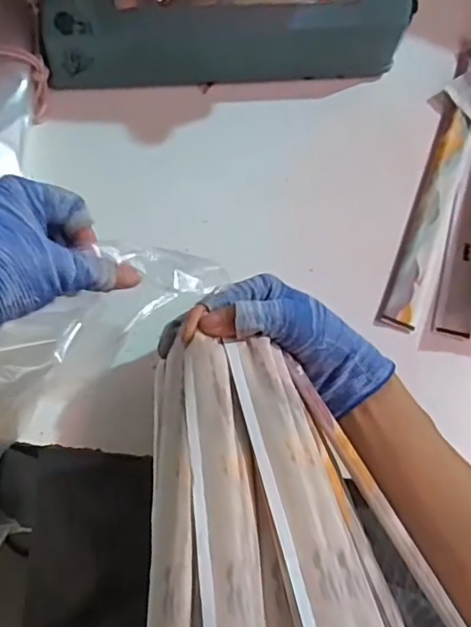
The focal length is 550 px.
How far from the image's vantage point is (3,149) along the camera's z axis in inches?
17.34

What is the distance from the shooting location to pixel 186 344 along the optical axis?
0.356 m

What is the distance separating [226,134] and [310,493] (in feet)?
1.128

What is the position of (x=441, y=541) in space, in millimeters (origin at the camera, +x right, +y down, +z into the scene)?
(120, 134, 329)

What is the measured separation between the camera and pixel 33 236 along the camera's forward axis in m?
0.294

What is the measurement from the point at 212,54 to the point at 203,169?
3.82 inches

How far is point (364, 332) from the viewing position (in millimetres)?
482

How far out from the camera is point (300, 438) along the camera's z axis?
32.4 centimetres

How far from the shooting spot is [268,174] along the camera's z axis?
0.531 m

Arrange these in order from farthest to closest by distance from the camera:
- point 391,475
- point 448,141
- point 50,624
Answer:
1. point 448,141
2. point 50,624
3. point 391,475

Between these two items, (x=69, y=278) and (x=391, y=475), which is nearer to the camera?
(x=69, y=278)

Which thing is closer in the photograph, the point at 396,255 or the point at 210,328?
the point at 210,328

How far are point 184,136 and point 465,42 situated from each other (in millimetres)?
282

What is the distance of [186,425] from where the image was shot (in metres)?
0.326

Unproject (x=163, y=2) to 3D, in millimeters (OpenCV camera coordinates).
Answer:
(-59, -250, 447)

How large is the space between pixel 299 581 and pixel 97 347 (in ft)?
0.817

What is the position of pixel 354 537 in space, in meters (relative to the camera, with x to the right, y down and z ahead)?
(0.066, 0.127, 0.312)

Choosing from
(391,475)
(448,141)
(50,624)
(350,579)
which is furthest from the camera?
(448,141)

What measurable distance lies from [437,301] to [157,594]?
13.15 inches

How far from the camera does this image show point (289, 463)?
311 mm

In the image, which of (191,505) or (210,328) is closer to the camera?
(191,505)

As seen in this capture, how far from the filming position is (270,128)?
524mm

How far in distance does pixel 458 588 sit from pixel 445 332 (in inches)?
8.74
